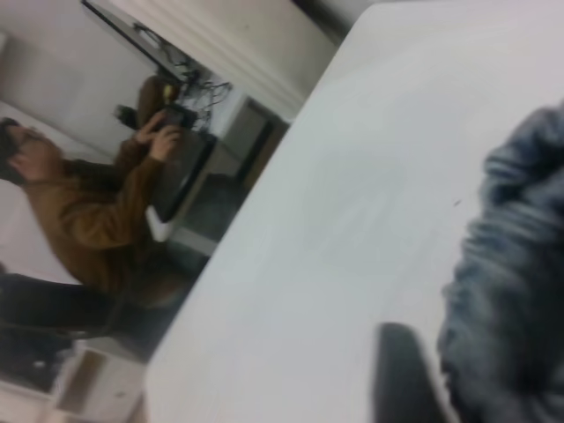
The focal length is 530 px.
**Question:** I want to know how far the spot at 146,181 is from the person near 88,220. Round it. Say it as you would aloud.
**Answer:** thirty-eight centimetres

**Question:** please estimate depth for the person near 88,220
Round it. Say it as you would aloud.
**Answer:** one hundred seventy-four centimetres

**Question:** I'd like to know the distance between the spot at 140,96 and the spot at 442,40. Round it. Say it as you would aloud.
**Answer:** two hundred seventy-four centimetres

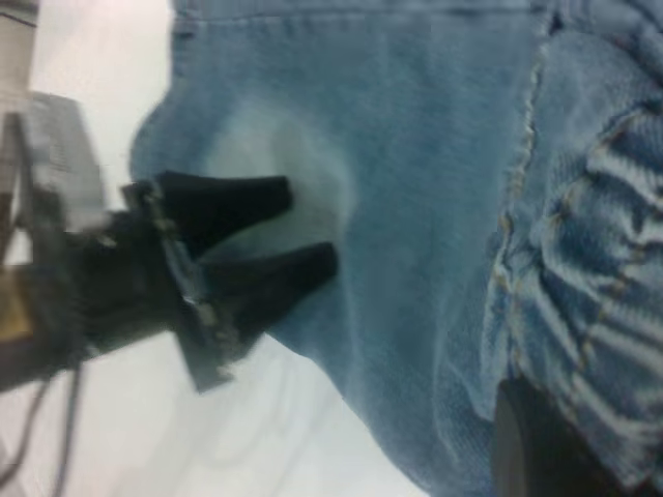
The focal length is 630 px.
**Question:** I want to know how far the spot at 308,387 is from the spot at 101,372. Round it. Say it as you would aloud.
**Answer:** thirty-one centimetres

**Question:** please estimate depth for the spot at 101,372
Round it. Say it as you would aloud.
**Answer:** fifty-eight centimetres

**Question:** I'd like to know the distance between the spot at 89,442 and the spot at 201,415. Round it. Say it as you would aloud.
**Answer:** twenty-one centimetres

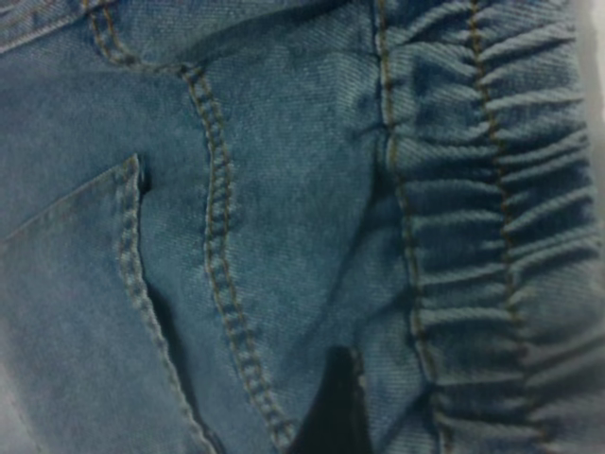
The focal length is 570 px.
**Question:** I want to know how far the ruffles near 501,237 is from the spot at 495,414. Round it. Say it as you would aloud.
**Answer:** four centimetres

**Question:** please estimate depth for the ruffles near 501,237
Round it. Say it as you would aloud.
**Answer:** twelve centimetres

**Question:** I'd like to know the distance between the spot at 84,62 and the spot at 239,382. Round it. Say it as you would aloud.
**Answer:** eleven centimetres

